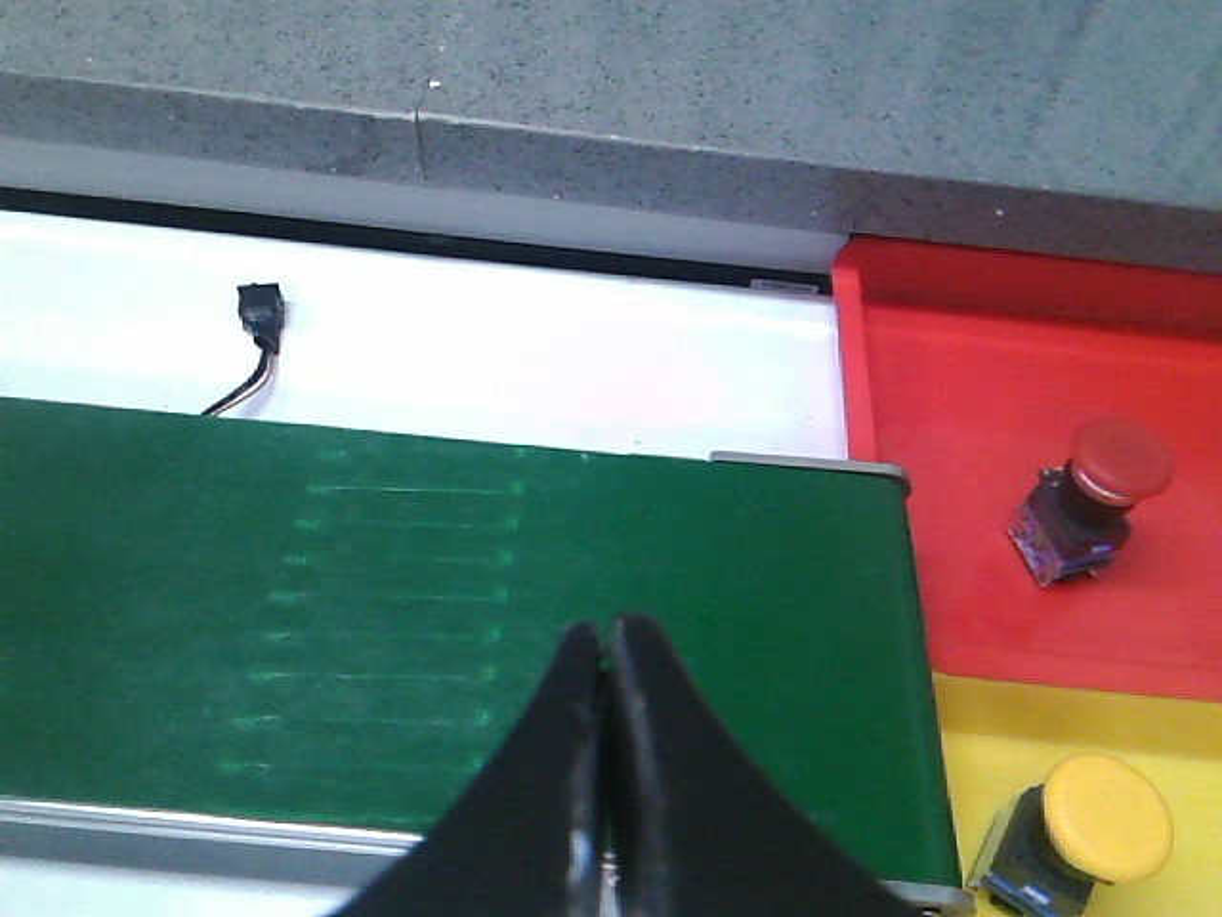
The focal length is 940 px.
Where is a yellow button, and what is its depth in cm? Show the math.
Location: (1104, 812)
Edges: (1045, 818), (1169, 818)
Span in the image = 1169 − 1045 = 124 px
Actual span ≈ 3.7 cm
Distance from the camera = focal length × actual span / span in the image = 940 × 3.7 / 124 = 28.0 cm
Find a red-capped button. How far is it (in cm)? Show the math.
Location: (1121, 459)
Edges: (1072, 461), (1173, 461)
Span in the image = 1173 − 1072 = 101 px
Actual span ≈ 3.8 cm
Distance from the camera = focal length × actual span / span in the image = 940 × 3.8 / 101 = 35.4 cm
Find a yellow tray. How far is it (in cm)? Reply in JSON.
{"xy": [1007, 730], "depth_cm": 37.3}
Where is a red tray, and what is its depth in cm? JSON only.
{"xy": [982, 354], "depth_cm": 50.4}
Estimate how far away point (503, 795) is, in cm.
7.5
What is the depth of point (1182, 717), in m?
0.36
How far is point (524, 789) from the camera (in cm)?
7.6
